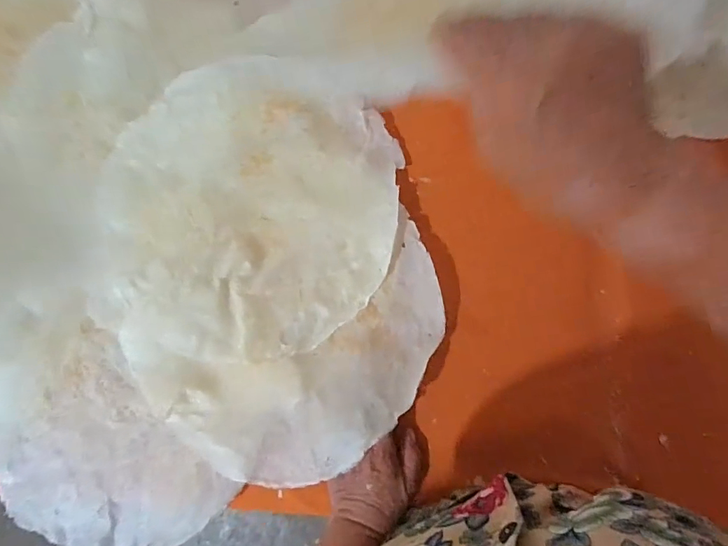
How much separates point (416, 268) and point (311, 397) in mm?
175

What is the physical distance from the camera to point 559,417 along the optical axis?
1.516 ft

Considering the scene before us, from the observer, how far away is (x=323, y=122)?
51.3cm

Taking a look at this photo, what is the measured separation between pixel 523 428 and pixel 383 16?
0.468 metres

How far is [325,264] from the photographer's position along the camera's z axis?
50.1 cm

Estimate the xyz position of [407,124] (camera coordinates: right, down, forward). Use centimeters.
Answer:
(4.7, -16.4, 49.3)

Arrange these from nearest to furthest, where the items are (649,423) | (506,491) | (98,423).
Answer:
(506,491), (649,423), (98,423)

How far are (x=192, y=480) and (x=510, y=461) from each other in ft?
1.093

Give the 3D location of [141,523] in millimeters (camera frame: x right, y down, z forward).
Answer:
(-238, 268, 464)

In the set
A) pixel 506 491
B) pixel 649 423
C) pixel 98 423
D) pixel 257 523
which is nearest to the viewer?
pixel 506 491

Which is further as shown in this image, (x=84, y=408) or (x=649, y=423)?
(x=84, y=408)

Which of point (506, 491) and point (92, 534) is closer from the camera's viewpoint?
point (506, 491)

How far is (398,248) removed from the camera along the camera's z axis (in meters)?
0.481

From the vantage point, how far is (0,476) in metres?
0.476

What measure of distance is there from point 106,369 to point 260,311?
0.630 feet

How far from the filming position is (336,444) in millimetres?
435

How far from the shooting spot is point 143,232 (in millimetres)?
508

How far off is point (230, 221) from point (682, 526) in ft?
1.528

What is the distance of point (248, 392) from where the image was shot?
470 mm

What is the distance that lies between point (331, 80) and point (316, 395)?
1.161ft

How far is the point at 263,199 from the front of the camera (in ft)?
1.689

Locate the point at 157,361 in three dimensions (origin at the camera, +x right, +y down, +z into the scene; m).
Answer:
(-0.230, 0.098, 0.483)

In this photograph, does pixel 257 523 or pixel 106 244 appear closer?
pixel 106 244
